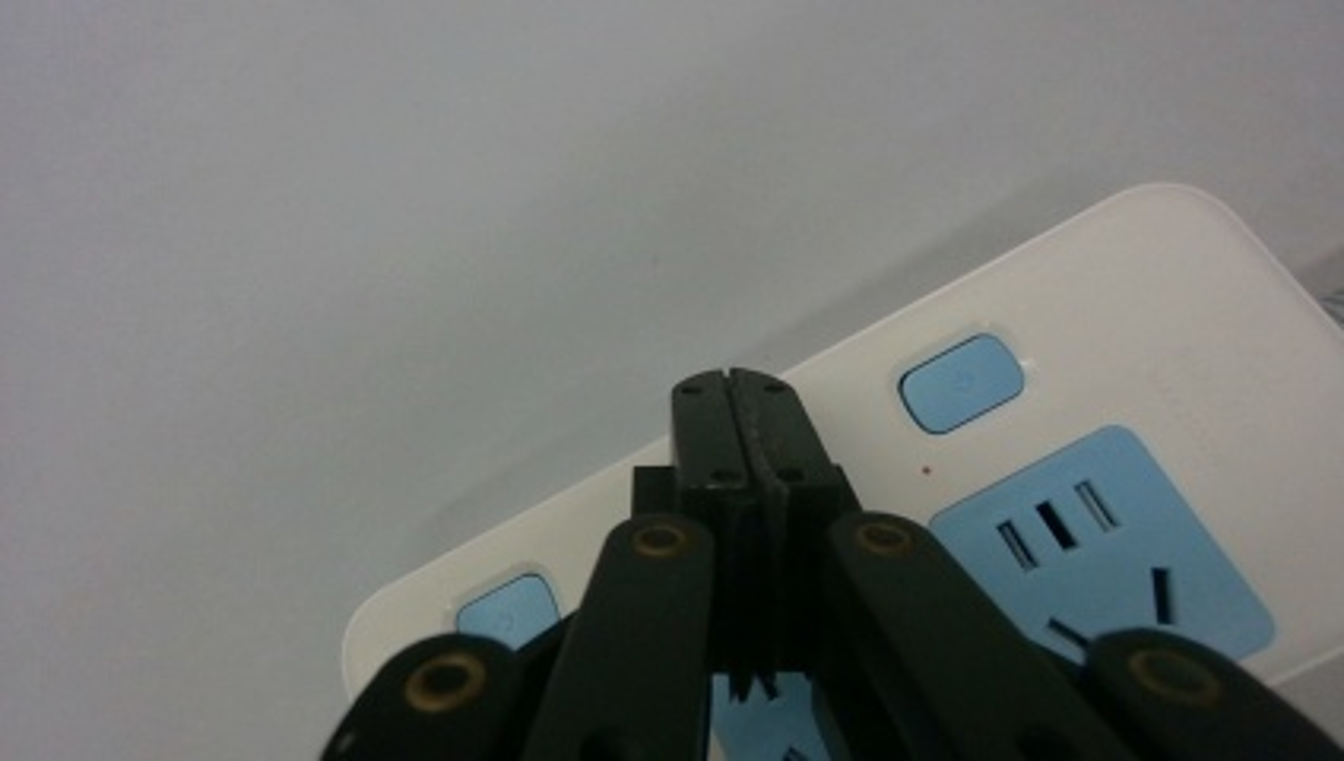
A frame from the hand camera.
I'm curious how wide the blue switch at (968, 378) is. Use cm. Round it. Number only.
1
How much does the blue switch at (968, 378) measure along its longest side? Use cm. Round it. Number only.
2
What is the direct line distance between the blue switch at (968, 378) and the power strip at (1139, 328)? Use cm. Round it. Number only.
3
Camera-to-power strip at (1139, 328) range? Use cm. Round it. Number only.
11
